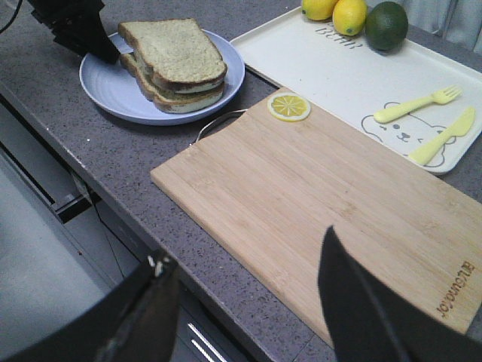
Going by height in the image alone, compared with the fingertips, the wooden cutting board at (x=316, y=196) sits higher.
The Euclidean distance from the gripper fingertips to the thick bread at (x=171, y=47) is 44.4 cm.
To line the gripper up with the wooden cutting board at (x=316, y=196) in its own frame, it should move 8.0 cm right and 9.6 cm down.
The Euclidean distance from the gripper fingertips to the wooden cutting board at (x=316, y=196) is 30.0 cm.
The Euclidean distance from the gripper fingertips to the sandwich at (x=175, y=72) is 40.2 cm.
